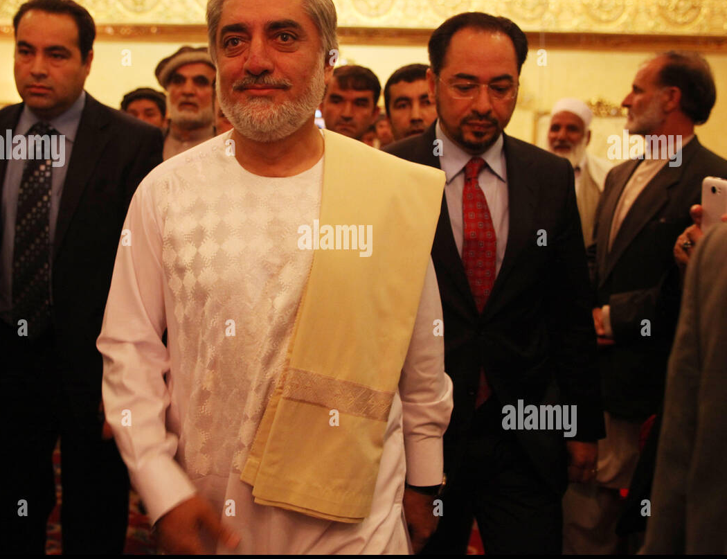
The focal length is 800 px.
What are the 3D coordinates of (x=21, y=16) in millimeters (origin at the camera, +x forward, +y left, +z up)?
(2908, 1261, 969)

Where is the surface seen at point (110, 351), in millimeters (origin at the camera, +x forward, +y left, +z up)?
(1713, 546, -155)

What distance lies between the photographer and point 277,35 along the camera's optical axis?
69.4 inches

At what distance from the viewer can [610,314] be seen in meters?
3.00

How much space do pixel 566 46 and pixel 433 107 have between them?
17.3 feet

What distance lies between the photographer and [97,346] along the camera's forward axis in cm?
172

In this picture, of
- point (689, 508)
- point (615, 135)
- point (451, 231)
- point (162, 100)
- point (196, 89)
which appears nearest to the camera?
point (689, 508)

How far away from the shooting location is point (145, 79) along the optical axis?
8.48 m

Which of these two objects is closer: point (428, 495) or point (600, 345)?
point (428, 495)

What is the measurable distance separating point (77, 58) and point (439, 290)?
163cm

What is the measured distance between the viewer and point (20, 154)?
2.78 metres

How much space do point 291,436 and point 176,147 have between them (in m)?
2.53

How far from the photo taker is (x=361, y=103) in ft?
12.9

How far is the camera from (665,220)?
9.80 feet

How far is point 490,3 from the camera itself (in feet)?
26.8

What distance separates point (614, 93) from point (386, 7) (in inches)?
105

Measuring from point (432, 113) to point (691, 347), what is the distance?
2.82m

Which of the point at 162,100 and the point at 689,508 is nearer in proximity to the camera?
the point at 689,508

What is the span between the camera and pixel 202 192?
5.74 feet

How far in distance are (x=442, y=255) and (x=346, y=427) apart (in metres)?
0.79

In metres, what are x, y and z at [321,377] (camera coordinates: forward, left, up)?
(1.69, 0.09, -0.21)
